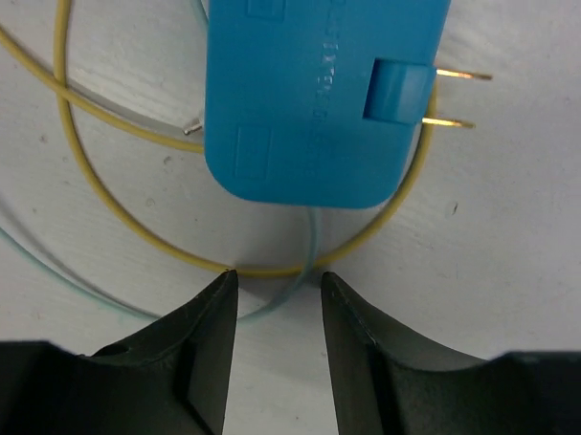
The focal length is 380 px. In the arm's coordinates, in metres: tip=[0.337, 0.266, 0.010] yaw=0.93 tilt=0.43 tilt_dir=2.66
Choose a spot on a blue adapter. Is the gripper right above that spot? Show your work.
Blue adapter: pixel (320, 83)
Going straight down, the gripper lands at: (279, 276)
Offset right in the picture ≈ 0.013 m
Offset up in the picture ≈ 0.075 m
Picture right, in the arm's axes = (cos(yaw), sin(yaw)) = (cos(0.93), sin(0.93)) = (0.598, 0.802)
Picture up, in the arm's axes = (-sin(yaw), cos(yaw)) = (-0.802, 0.598)
Move = offset right × picture right + offset up × picture up = 0.013 × (0.598, 0.802) + 0.075 × (-0.802, 0.598) = (-0.052, 0.055) m
New position = tip + move = (0.337, 0.266) + (-0.052, 0.055) = (0.285, 0.321) m
Length of the move = √((-0.052)² + 0.055²) = 0.076 m
Lined up (within 0.02 m)? 0.076 ≥ 0.02, so no
